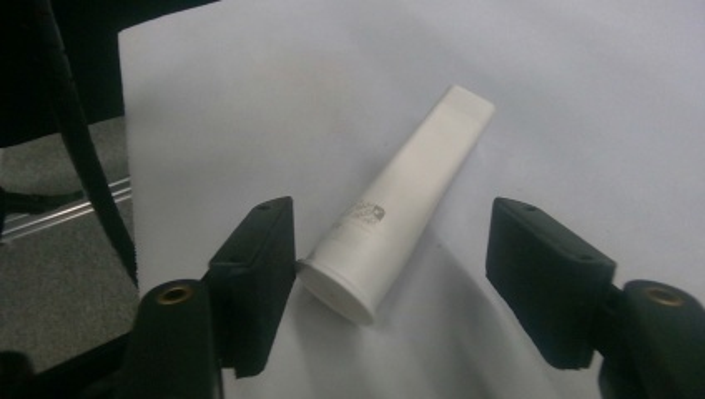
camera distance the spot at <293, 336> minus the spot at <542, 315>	1.3 in.
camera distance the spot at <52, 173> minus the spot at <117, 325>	10.4 in.
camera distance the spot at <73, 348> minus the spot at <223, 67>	22.9 in.
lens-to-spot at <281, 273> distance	3.3 in.
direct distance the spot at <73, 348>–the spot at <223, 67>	34.4 in.
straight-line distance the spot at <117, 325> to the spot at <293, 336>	34.6 in.
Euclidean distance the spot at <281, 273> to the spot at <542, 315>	2.2 in.
